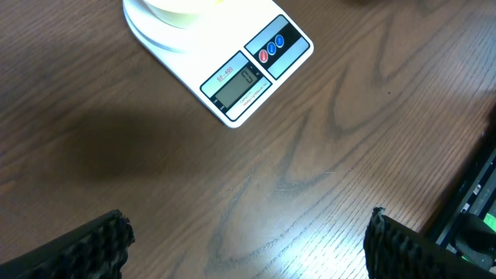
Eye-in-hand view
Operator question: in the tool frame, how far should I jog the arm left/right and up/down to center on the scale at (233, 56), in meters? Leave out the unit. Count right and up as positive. -0.018, 0.030
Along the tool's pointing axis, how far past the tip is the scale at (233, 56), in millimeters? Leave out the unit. 231
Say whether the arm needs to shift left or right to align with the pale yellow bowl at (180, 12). left
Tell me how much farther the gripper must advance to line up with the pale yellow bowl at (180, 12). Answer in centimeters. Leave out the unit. 18.4
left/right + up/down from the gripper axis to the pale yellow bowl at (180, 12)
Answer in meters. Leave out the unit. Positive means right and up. -0.063, 0.076
